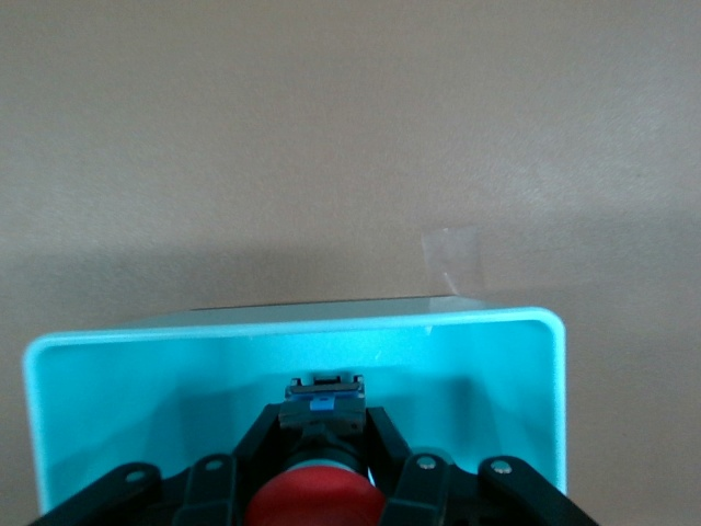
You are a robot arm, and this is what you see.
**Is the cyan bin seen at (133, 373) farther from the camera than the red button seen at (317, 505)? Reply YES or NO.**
YES.

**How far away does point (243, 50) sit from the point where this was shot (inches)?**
Estimated at 6.7 inches.

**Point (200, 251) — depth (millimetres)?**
Depth: 179 millimetres.

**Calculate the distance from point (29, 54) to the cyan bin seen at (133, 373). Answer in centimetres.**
They're about 13.5 centimetres apart.

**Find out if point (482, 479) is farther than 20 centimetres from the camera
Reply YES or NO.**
NO.

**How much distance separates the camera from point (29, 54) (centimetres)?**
Estimated at 17.0 centimetres.

